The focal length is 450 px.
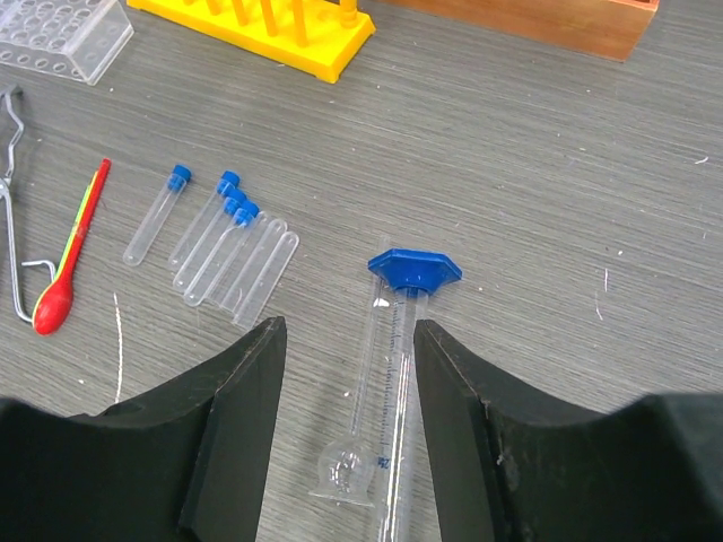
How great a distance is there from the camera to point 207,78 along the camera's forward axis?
38.9cm

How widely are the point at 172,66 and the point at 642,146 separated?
1.321 ft

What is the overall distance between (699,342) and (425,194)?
20.2cm

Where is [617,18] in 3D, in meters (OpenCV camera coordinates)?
(0.210, -0.206, 0.351)

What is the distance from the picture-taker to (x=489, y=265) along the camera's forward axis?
305mm

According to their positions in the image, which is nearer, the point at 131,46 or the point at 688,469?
the point at 688,469

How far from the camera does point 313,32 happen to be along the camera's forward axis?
1.272 ft

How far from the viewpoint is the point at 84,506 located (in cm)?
4.6

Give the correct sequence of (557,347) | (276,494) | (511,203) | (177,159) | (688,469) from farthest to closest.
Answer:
(177,159)
(511,203)
(557,347)
(276,494)
(688,469)

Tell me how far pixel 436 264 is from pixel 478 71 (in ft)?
0.724

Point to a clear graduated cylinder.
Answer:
[402, 370]

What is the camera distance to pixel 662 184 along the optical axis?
32.7cm

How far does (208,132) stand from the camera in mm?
362

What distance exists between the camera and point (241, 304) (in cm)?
29.7

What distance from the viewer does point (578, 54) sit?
386mm

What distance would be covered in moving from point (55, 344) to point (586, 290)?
1.164 feet

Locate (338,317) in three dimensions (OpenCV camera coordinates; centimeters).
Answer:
(-1.1, 2.7, 29.2)

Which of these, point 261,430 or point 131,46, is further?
point 131,46
